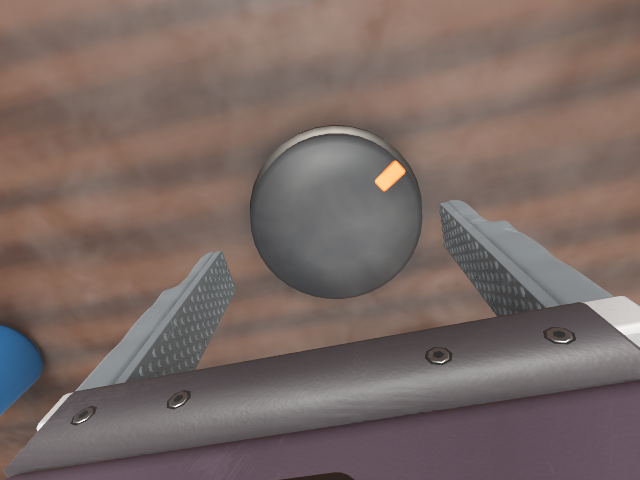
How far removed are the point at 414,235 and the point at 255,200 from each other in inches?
3.95

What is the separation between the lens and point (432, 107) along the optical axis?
227 millimetres

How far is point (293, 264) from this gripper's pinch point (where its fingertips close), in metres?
0.054

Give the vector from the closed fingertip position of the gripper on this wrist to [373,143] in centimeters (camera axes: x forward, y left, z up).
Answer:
(2.4, -2.5, 6.0)

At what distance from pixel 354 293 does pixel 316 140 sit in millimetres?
101

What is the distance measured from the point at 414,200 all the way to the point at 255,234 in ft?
0.328

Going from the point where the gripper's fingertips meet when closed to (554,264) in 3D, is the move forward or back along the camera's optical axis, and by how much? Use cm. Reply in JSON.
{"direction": "back", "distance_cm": 8.3}

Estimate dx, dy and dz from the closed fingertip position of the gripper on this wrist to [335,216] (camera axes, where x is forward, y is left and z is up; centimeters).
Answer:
(3.3, -0.3, 1.9)

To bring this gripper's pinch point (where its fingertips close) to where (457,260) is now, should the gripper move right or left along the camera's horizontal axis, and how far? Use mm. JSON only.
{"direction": "right", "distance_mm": 55}

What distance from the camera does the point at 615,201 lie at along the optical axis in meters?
0.246

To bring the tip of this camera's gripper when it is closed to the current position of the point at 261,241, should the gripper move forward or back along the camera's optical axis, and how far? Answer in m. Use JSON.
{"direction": "forward", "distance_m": 0.044}

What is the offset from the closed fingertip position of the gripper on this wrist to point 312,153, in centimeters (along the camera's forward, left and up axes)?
(2.2, 1.0, 5.4)

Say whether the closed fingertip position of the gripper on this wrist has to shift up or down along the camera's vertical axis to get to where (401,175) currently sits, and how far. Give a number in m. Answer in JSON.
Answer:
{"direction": "up", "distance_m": 0.042}

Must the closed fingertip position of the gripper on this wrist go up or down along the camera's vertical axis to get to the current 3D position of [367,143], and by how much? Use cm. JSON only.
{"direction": "up", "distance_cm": 6.0}

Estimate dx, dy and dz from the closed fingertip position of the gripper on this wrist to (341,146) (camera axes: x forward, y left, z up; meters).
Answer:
(0.021, -0.006, 0.058)

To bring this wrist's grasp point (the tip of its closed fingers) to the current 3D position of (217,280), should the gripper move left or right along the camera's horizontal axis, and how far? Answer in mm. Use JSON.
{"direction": "left", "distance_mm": 55}

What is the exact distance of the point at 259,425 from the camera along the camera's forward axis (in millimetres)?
60

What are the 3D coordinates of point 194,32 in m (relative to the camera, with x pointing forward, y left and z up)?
(0.216, 0.075, 0.124)

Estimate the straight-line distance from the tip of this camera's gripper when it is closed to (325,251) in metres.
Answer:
0.042

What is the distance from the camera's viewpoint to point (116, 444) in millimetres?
64
